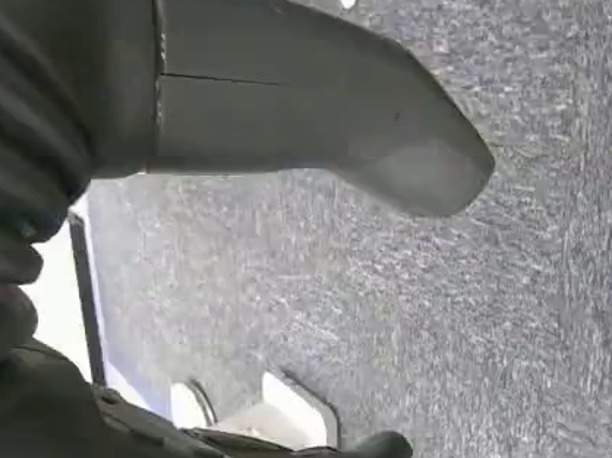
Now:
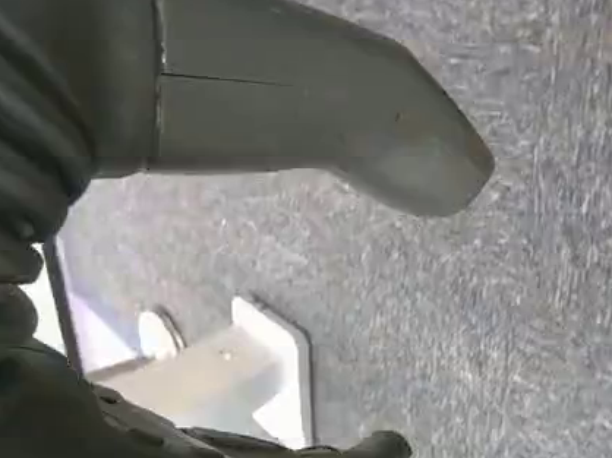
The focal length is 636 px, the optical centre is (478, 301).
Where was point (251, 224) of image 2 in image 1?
[283, 301]
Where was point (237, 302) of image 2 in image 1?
[268, 377]
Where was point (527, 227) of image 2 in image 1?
[558, 311]
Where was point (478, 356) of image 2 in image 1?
[507, 439]
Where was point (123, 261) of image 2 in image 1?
[159, 333]
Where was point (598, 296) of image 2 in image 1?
out of view
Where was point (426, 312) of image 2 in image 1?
[456, 393]
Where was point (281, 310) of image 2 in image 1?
[311, 387]
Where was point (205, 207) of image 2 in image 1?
[240, 283]
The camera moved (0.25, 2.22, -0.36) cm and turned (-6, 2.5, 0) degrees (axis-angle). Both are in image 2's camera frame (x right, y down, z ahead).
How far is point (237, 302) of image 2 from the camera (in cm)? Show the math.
Same point in image 1: (268, 377)
Lens distortion: small
With the camera's turn undone = (268, 377) rotated by (6, -2.5, 0) degrees = (238, 311)
Shift in y = 311 − 302 = 9 px, too small to triangulate
Estimated depth ≈ 135.1 cm
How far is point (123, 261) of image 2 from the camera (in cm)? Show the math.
Same point in image 1: (159, 333)
Lens distortion: small
With the camera's turn undone = (159, 333) rotated by (6, -2.5, 0) degrees = (123, 266)
Shift in y = 266 − 261 = 5 px, too small to triangulate
Estimated depth ≈ 189.9 cm
